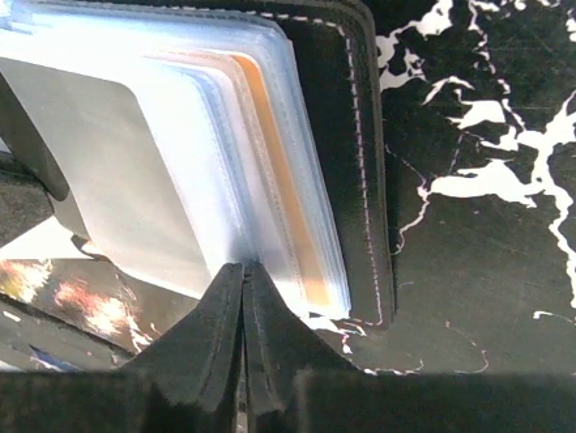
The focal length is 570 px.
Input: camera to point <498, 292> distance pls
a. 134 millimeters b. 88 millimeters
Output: a
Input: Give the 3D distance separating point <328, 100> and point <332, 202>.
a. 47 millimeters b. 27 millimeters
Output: b
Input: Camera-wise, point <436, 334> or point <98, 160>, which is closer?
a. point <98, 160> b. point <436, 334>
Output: a
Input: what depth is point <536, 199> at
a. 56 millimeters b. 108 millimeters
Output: b
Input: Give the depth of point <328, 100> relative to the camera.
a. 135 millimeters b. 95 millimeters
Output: b
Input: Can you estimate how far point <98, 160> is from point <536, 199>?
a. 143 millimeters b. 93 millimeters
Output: b
